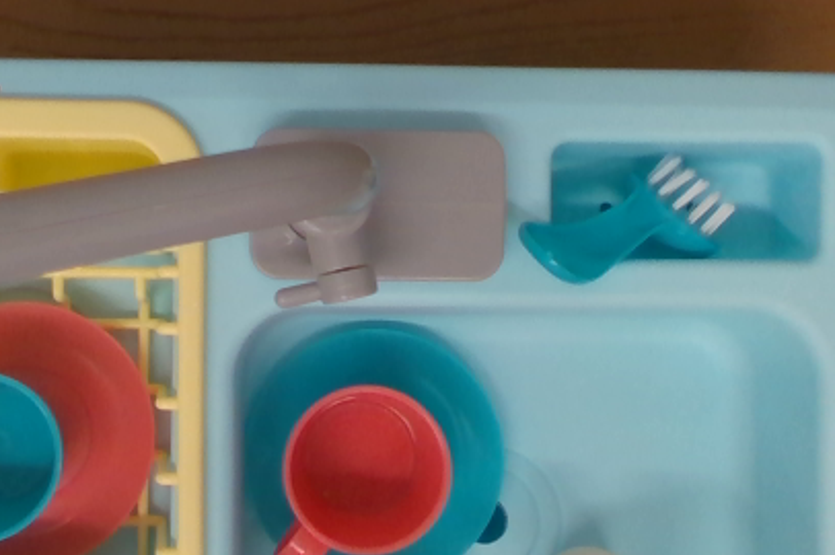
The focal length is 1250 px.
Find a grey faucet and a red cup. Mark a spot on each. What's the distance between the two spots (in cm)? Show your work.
Grey faucet: at (31, 231), depth ≈ 24.5 cm
Red cup: at (365, 471), depth ≈ 47.7 cm
Difference across the image ≈ 11.6 cm
Depth difference = 47.7 − 24.5 = 23.2 cm
Distance = √(difference across the image² + depth difference²) = √(11.6² + 23.2²) = 25.9 cm
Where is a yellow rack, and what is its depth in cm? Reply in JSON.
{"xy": [165, 447], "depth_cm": 45.3}
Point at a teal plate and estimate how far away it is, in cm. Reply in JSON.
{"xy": [445, 385], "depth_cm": 47.2}
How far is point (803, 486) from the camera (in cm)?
44.1
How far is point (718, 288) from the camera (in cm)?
42.6
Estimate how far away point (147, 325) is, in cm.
46.3
